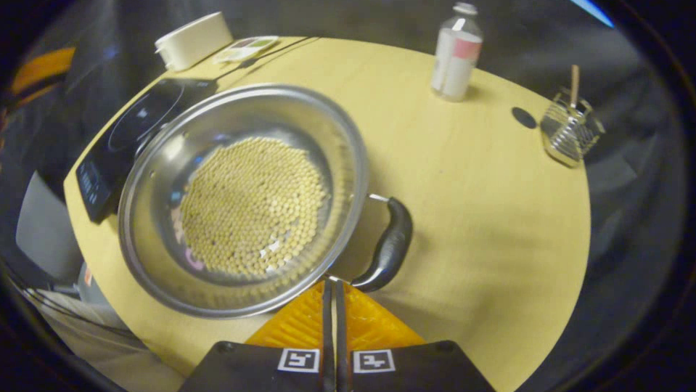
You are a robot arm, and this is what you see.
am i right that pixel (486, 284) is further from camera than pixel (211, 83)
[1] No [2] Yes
1
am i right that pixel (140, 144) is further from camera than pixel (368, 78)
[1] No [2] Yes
1
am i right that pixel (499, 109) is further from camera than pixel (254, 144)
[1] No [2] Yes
2
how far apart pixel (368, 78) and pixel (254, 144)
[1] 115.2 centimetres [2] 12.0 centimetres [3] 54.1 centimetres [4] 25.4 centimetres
4
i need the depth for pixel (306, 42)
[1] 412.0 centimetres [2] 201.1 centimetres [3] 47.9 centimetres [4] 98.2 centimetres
3
